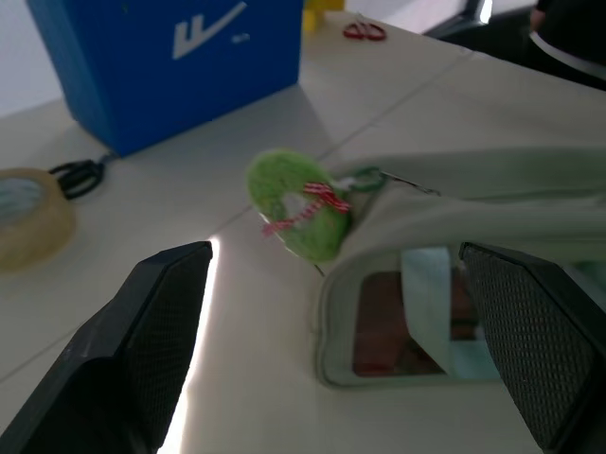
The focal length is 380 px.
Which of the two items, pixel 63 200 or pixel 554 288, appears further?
pixel 63 200

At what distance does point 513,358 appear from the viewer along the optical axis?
0.256 feet

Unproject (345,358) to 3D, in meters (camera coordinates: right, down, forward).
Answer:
(0.030, 0.093, 0.265)

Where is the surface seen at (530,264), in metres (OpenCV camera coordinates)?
(0.047, 0.007, 0.076)

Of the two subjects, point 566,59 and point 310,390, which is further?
point 566,59

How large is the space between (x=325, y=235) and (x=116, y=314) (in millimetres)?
172

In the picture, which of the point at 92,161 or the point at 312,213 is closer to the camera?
the point at 312,213

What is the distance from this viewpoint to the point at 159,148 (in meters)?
0.473

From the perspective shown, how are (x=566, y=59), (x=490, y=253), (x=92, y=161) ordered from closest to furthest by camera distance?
1. (x=490, y=253)
2. (x=92, y=161)
3. (x=566, y=59)

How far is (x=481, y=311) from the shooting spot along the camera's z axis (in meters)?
0.093

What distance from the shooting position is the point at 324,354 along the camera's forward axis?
265 mm

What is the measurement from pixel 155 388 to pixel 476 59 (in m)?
0.864

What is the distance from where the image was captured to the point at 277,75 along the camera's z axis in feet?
1.855

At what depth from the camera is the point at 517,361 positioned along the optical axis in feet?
0.251

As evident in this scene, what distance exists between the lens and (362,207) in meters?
0.217

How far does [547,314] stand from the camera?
6.8 centimetres

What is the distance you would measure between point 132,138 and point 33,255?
0.592ft

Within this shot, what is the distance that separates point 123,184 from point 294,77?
32.0 cm

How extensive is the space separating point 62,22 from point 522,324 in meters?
0.452

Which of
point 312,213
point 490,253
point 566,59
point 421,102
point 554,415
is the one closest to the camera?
point 554,415

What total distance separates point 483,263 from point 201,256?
7.0 centimetres

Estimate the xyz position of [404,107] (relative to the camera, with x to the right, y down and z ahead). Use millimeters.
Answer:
(152, -183, 558)

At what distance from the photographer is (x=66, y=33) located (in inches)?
14.40
